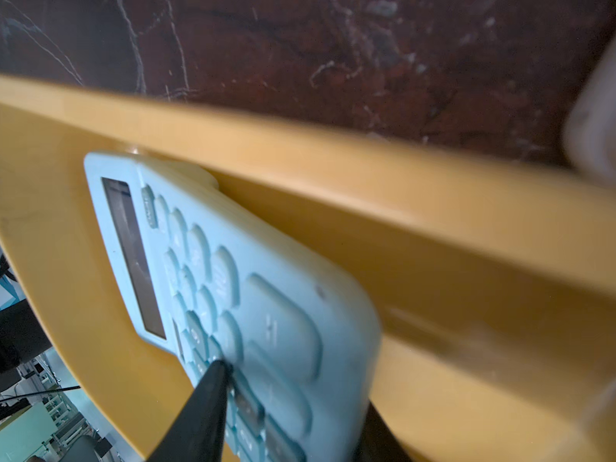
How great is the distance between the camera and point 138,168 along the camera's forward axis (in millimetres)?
97

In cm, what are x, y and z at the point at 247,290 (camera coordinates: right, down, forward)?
(-1.7, 1.5, 6.9)

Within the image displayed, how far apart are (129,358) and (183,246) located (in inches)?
4.79

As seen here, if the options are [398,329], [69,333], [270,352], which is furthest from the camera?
[69,333]

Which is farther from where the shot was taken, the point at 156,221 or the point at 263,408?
the point at 156,221

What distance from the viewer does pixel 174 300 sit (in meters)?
0.110

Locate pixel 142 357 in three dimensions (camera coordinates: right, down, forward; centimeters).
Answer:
(-10.9, 7.7, 16.0)

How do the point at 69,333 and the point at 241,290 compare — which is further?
the point at 69,333

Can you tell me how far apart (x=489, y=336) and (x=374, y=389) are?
0.052 metres

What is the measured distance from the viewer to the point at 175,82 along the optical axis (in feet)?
0.363

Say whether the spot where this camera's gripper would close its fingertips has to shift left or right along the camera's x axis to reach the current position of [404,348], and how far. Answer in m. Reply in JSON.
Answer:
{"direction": "right", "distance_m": 0.045}

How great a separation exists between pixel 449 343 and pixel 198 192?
96 millimetres

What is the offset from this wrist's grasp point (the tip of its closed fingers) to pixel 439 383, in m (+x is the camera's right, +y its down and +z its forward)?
(0.057, 0.002, 0.005)

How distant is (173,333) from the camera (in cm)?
13.2

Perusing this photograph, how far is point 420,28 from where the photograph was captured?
71 millimetres

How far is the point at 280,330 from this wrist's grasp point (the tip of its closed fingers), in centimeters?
4.2

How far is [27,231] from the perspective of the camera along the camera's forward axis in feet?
0.372

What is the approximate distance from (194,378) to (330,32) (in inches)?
5.48

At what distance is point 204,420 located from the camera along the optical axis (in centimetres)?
6.5

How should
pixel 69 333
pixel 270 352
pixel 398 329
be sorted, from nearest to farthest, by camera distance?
pixel 270 352 → pixel 398 329 → pixel 69 333

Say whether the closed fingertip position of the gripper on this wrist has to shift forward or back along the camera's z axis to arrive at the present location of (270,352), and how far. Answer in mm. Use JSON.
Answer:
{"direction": "back", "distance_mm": 28}

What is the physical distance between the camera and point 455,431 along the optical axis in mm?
108

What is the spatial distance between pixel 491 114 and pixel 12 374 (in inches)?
16.89

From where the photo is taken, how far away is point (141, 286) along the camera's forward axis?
0.434ft

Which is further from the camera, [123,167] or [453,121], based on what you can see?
[123,167]

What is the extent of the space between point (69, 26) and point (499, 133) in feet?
0.671

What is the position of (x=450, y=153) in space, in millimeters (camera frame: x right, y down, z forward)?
(40, -21, 79)
